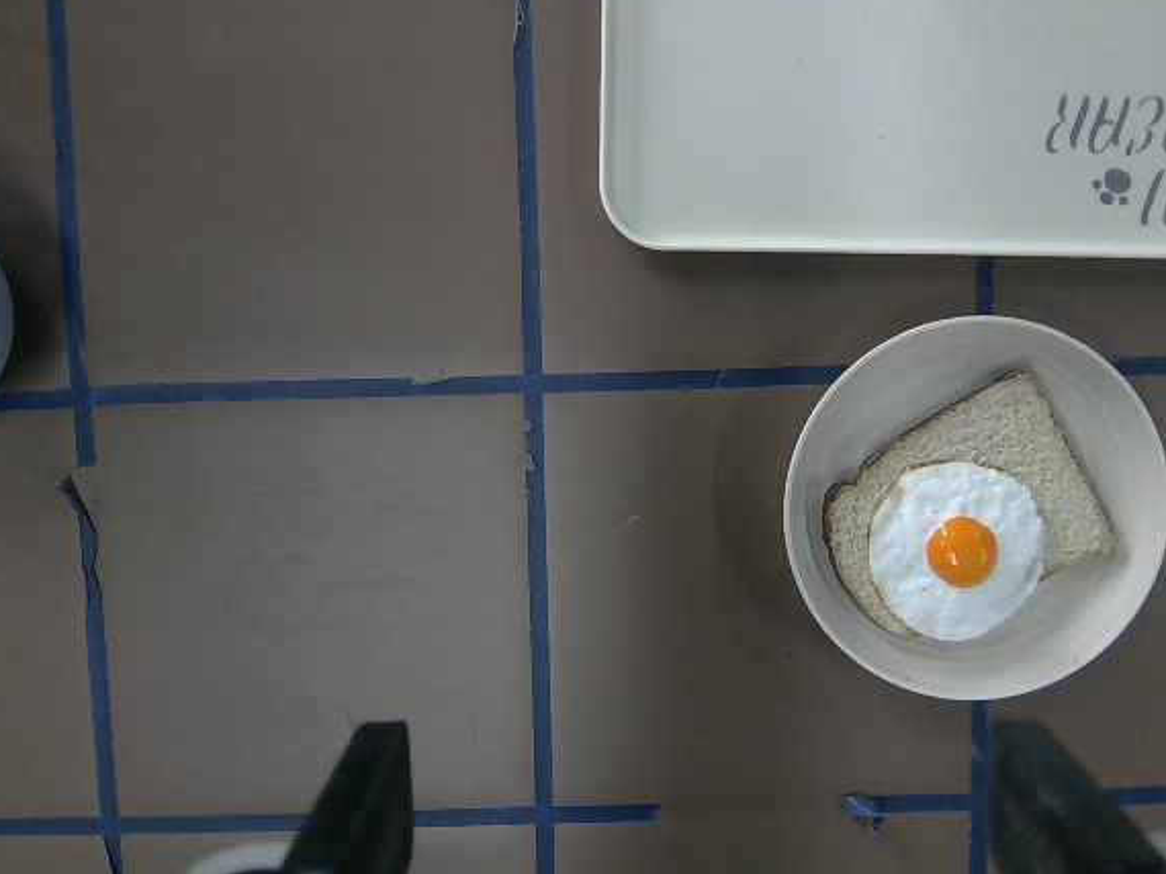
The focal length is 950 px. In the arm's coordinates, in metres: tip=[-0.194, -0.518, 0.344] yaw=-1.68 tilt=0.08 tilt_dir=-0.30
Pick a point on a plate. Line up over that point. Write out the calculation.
Plate: pixel (1072, 643)
Going straight down, the gripper lands at: (636, 490)
Gap right in the picture: about 0.225 m
Gap up in the picture: about -0.082 m
Picture right, in the arm's axes = (cos(yaw), sin(yaw)) = (cos(-1.68), sin(-1.68)) = (-0.109, -0.994)
Picture up, in the arm's axes = (-sin(yaw), cos(yaw)) = (0.994, -0.109)
Move = gap right * picture right + gap up * picture up = 0.225 * (-0.109, -0.994) + (-0.082) * (0.994, -0.109) = (-0.106, -0.215) m
Goal = tip + move = (-0.194, -0.518) + (-0.106, -0.215) = (-0.300, -0.733) m
Length of the move = sqrt((-0.106)^2 + (-0.215)^2) = 0.240 m
Already lined up (within 0.02 m)? 0.240 >= 0.02, so no
